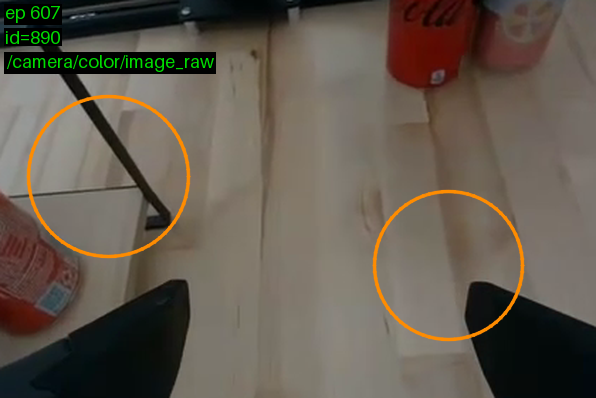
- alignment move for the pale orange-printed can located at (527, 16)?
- right 16.3 cm, then up 8.5 cm
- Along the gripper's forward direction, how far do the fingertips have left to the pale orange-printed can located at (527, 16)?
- 27.3 cm
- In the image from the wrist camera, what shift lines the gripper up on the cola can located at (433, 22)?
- right 9.5 cm, then up 8.1 cm
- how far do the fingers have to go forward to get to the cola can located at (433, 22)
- 27.6 cm
